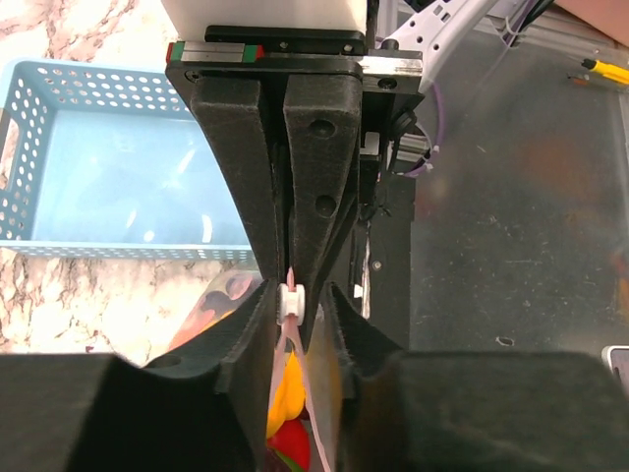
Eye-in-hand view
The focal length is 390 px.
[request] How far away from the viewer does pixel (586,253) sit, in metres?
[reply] About 0.570 metres from the camera.
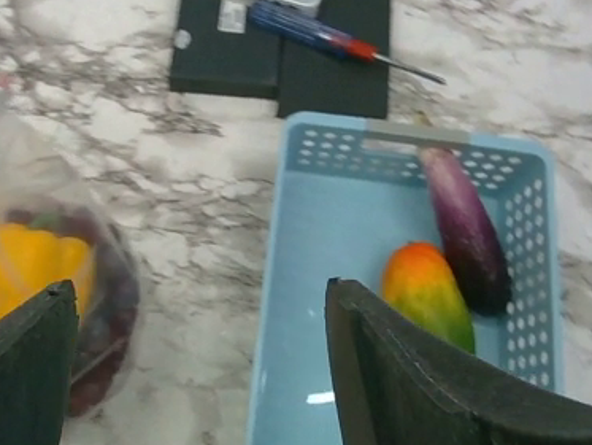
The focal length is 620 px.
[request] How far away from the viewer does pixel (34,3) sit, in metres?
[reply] About 0.594 metres from the camera.
